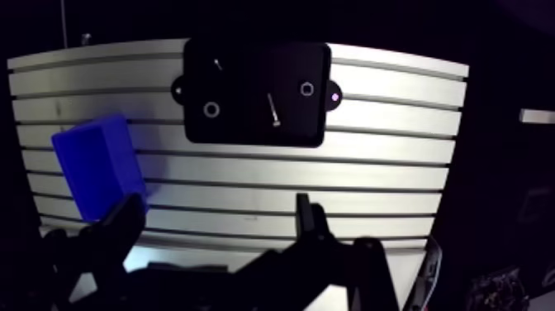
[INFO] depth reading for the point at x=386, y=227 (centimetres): 53.4
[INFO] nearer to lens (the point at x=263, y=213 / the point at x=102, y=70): point at x=102, y=70
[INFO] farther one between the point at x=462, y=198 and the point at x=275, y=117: point at x=462, y=198
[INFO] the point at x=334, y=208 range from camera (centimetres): 51.4
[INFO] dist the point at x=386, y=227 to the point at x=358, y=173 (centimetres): 12.9
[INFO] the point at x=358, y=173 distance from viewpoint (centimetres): 49.0
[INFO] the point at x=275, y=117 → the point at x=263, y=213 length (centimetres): 17.1
